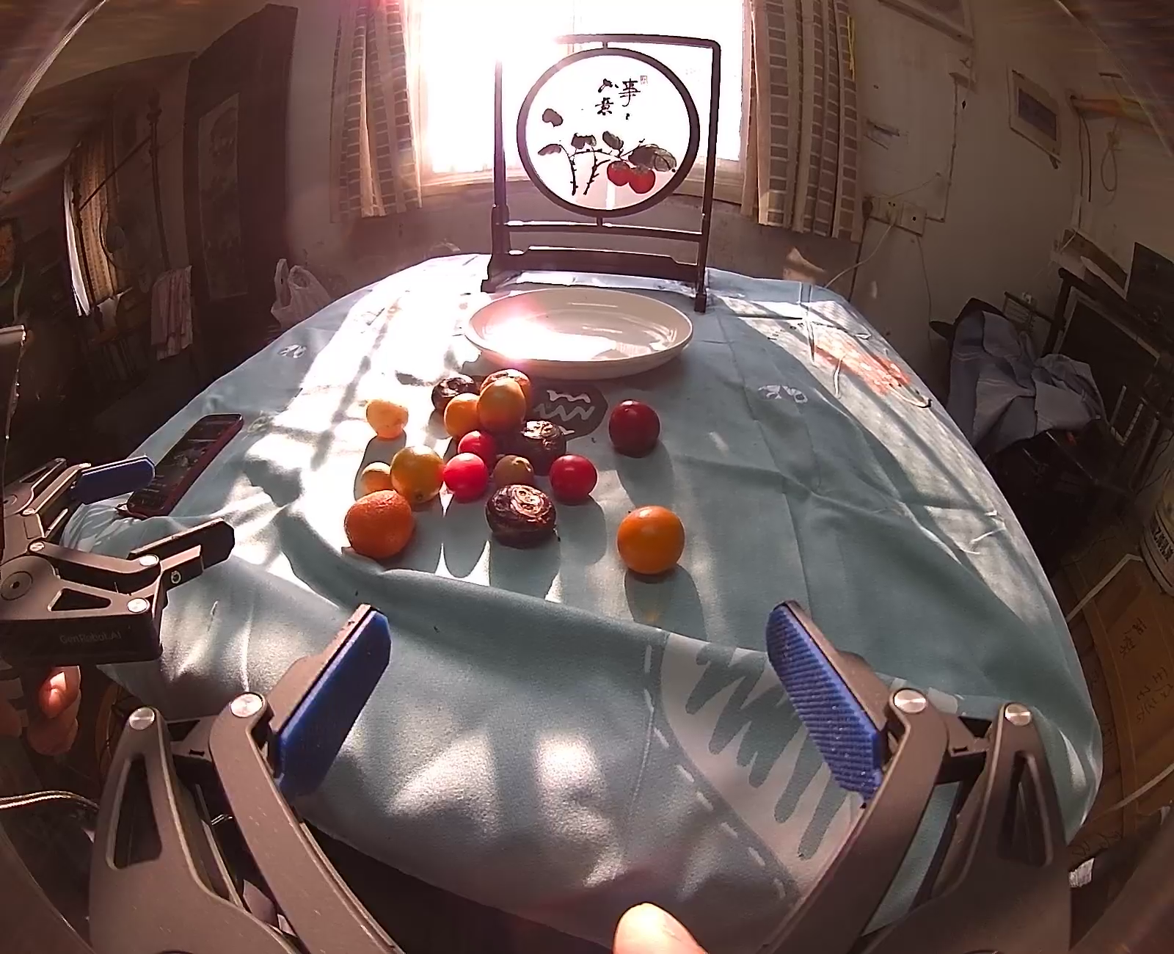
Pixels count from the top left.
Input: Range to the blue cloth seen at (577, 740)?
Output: 163 millimeters
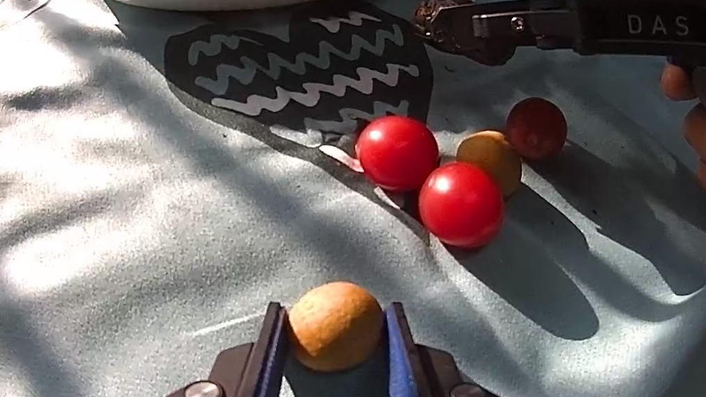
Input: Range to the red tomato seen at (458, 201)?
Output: 139 millimeters
